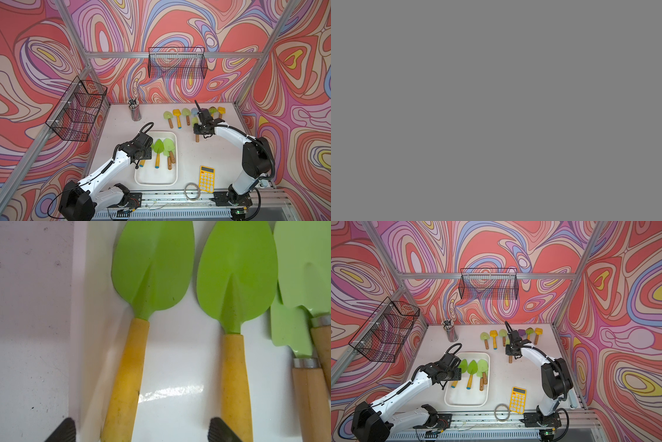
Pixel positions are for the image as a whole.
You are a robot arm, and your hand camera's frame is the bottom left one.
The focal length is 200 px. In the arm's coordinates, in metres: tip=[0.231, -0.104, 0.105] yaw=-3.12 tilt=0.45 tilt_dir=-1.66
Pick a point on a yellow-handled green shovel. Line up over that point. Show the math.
Yellow-handled green shovel: at (141, 322)
Going straight down, the gripper lands at: (137, 385)
Error right in the picture ≈ 0.004 m
Error up in the picture ≈ 0.047 m
Picture right, in the arm's axes = (cos(yaw), sin(yaw)) = (cos(-3.12), sin(-3.12)) = (-1.000, -0.022)
Picture up, in the arm's axes = (-sin(yaw), cos(yaw)) = (0.022, -1.000)
Move = error right * picture right + error up * picture up = 0.004 * (-1.000, -0.022) + 0.047 * (0.022, -1.000) = (-0.003, -0.047) m
Goal = tip + move = (0.231, -0.104) + (-0.003, -0.047) = (0.228, -0.151) m
Length of the move = sqrt((-0.003)^2 + (-0.047)^2) = 0.047 m
Lined up to begin with (within 0.02 m)? 0.047 >= 0.02, so no
